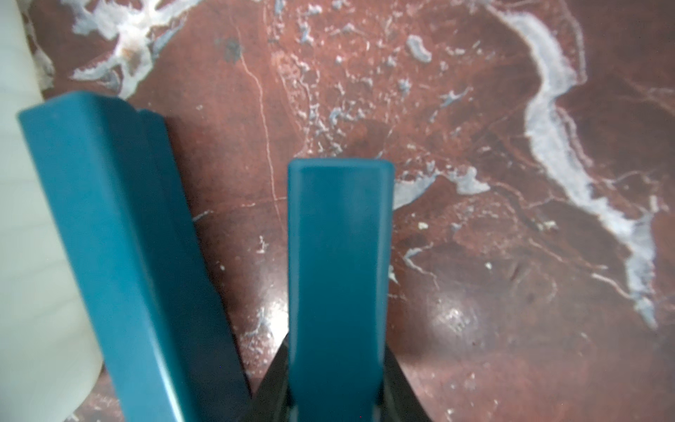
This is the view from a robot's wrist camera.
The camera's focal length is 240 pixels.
Taking pixel (58, 159) as the reference, pixel (202, 44) is farther away by 0.02 meters.
The image puts pixel (513, 121) at a depth of 0.08 meters.
The depth at pixel (151, 93) is 0.10 meters.
Pixel (593, 325) sits 0.09 meters from the camera.
The camera sees pixel (176, 153) at a depth of 0.10 meters.
Seen from the camera, pixel (328, 53) lies at a depth of 0.09 meters.
